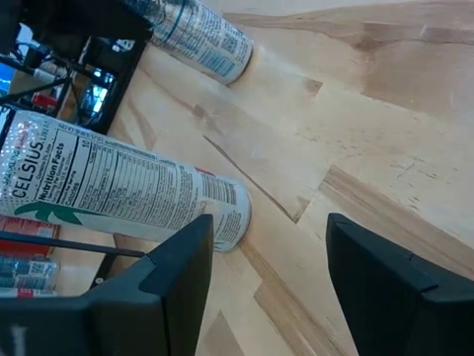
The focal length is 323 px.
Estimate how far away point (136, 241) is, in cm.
39.3
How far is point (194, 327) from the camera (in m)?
0.083
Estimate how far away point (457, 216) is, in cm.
13.8
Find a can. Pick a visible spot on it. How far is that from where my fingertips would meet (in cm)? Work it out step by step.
Where the fingertips would meet: pixel (276, 234), depth ≈ 10.9 cm
Can: pixel (118, 193), depth ≈ 18.0 cm
Ahead = object depth − fingertip depth = 18.0 − 10.9 = 7.1 cm
Right of the fingertips ≈ -8.1 cm
Down from the fingertips ≈ -1.1 cm
Straight-line distance = √(ahead² + right² + down²) = √(7.1² + (-8.1)² + (-1.1)²) = 10.8 cm
